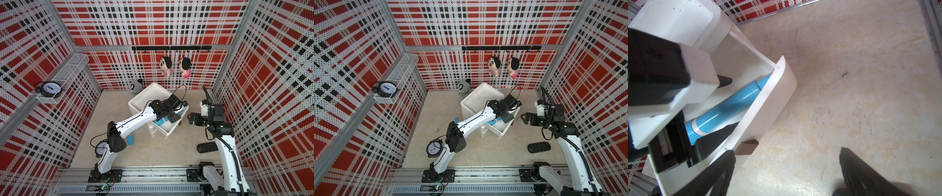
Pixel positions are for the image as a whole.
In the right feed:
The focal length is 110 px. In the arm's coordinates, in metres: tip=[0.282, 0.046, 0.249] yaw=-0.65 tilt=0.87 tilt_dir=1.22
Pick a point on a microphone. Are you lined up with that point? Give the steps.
Microphone: pixel (730, 107)
Going straight down, the gripper lands at: (814, 146)
Error right in the image ≈ -0.131 m
Error up in the image ≈ 0.068 m
Image right, in the arm's axes = (cos(yaw), sin(yaw)) = (cos(-0.65), sin(-0.65)) = (0.796, -0.605)
Image up, in the arm's axes = (-sin(yaw), cos(yaw)) = (0.605, 0.796)
Move = error right × image right + error up × image up = -0.131 × (0.796, -0.605) + 0.068 × (0.605, 0.796) = (-0.063, 0.133) m
New position = tip + move = (0.282, 0.046) + (-0.063, 0.133) = (0.219, 0.179) m
Distance to move = √((-0.063)² + 0.133²) = 0.147 m
Lined up (within 0.02 m)? 0.147 ≥ 0.02, so no
